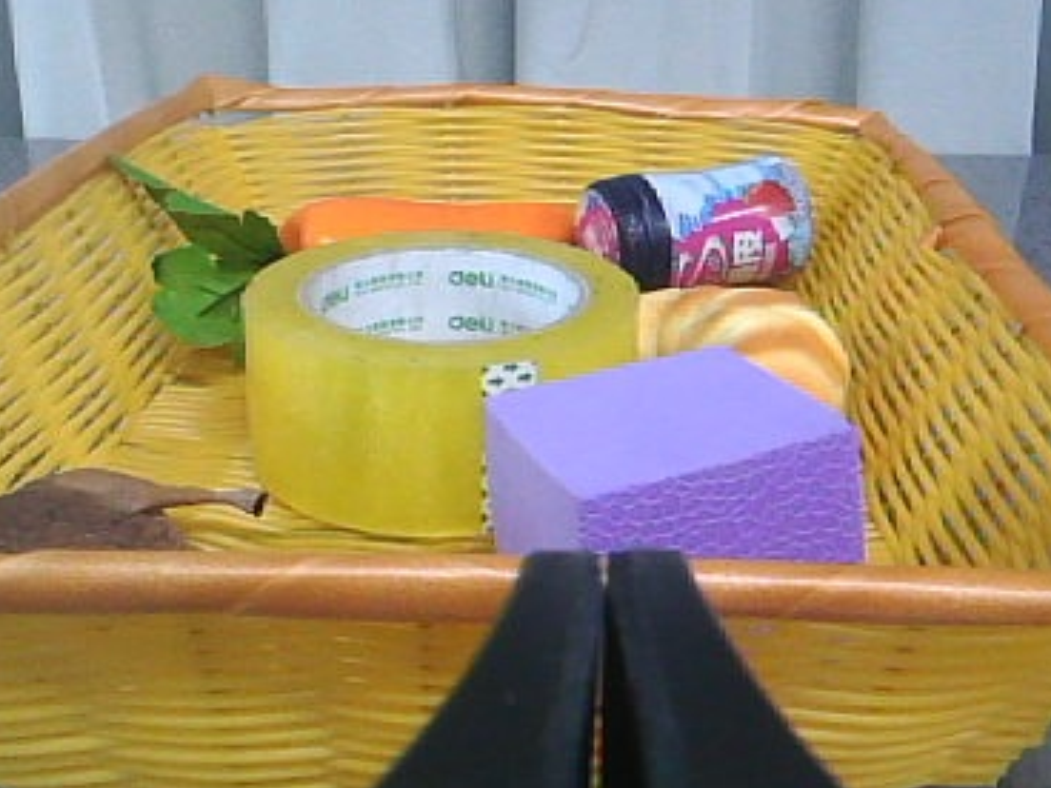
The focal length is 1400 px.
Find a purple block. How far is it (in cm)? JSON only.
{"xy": [686, 461], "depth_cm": 25.8}
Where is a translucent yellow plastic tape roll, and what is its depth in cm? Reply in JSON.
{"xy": [409, 386], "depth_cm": 33.9}
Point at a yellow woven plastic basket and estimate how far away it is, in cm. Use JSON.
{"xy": [1041, 426], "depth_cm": 31.3}
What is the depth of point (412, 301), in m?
0.427
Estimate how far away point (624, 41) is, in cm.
72.0
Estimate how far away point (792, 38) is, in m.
0.738
